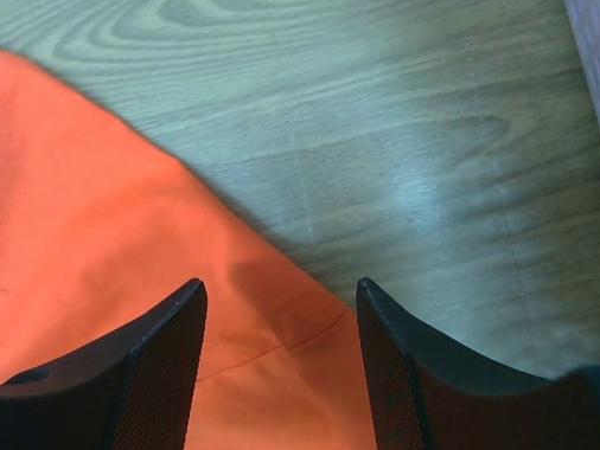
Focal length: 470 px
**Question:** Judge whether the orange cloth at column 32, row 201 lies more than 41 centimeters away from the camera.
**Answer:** No

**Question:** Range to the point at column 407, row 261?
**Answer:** I'd estimate 0.173 meters.

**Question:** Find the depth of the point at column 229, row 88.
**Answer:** It's roughly 0.179 meters from the lens.

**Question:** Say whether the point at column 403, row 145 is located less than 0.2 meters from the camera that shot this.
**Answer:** Yes

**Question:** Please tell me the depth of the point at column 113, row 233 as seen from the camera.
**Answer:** 0.187 meters, roughly.

